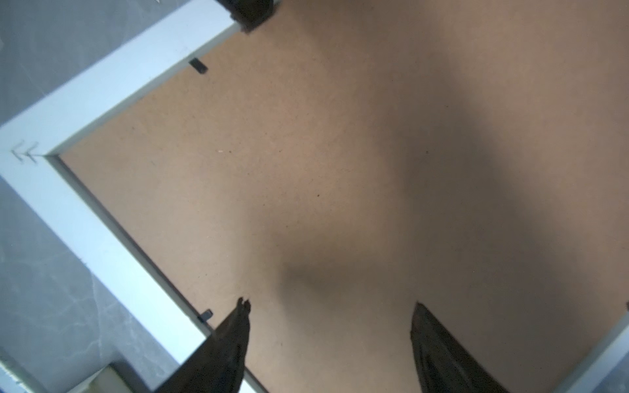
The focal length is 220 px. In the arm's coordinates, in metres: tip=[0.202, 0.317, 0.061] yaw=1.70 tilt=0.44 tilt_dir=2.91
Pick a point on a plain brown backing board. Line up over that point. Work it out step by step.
Plain brown backing board: at (390, 157)
Going straight down, the gripper lands at: (317, 279)
Offset right in the picture ~ 0.045 m
Offset up in the picture ~ 0.067 m
Picture right, in the arm's axes = (cos(yaw), sin(yaw)) = (cos(1.70), sin(1.70)) = (-0.129, 0.992)
Picture up, in the arm's axes = (-sin(yaw), cos(yaw)) = (-0.992, -0.129)
Move = offset right * picture right + offset up * picture up = 0.045 * (-0.129, 0.992) + 0.067 * (-0.992, -0.129) = (-0.072, 0.036) m
Goal = tip + move = (0.202, 0.317) + (-0.072, 0.036) = (0.130, 0.353) m
Length of the move = sqrt((-0.072)**2 + 0.036**2) = 0.080 m
Lined up before moving (within 0.02 m)? 0.080 >= 0.02, so no
